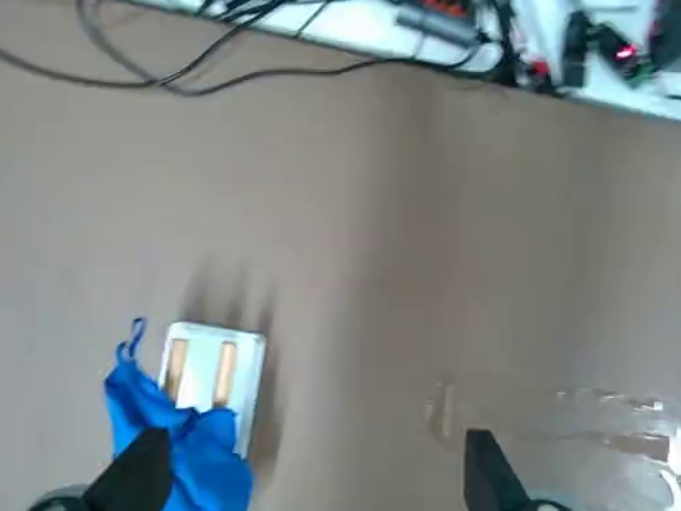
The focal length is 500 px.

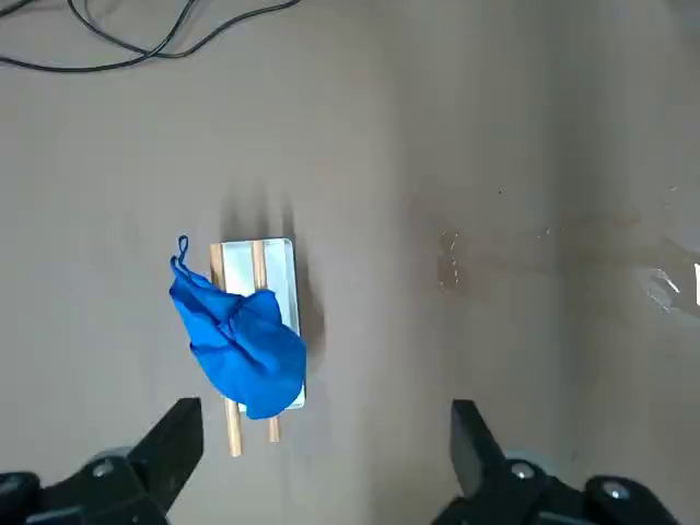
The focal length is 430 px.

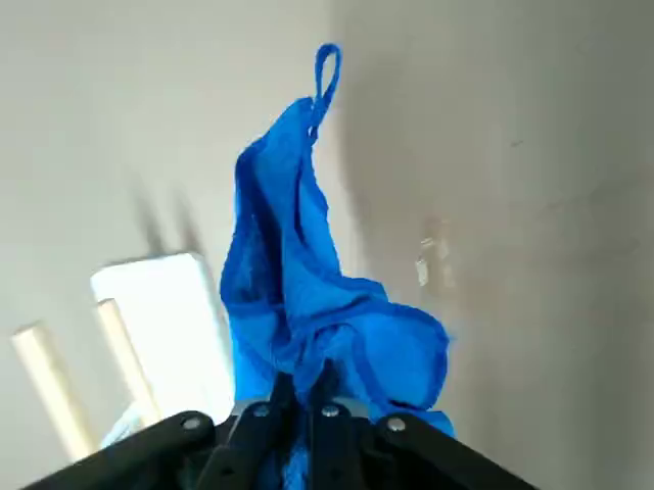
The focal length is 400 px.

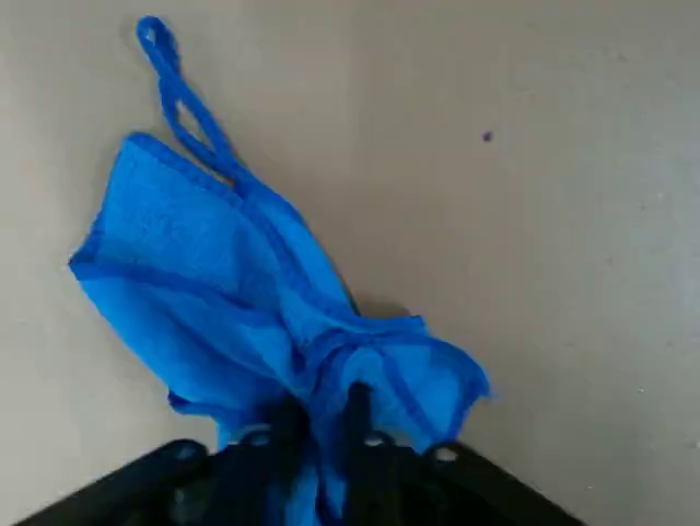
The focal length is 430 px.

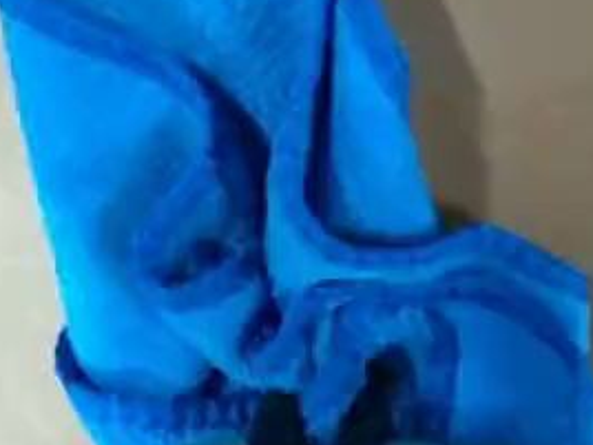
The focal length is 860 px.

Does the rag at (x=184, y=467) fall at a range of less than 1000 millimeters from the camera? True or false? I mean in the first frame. true
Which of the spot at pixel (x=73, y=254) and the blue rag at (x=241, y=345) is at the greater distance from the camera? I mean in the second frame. The spot at pixel (x=73, y=254), it's more distant.
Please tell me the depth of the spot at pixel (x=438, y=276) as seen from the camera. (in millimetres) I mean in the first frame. Its depth is about 590 millimeters.
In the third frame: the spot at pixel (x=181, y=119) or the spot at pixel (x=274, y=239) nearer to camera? That's the spot at pixel (x=274, y=239).
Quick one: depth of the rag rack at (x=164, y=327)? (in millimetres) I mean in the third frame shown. It's 384 millimeters away.
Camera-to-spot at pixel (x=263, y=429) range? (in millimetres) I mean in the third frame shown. The depth is 101 millimeters.
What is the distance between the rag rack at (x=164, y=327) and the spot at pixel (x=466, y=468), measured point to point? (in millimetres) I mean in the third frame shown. Roughly 355 millimeters in a straight line.
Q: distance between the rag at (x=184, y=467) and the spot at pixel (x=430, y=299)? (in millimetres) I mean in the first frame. It's about 323 millimeters.
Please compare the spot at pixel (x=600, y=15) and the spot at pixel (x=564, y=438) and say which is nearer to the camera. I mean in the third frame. The closer one is the spot at pixel (x=600, y=15).
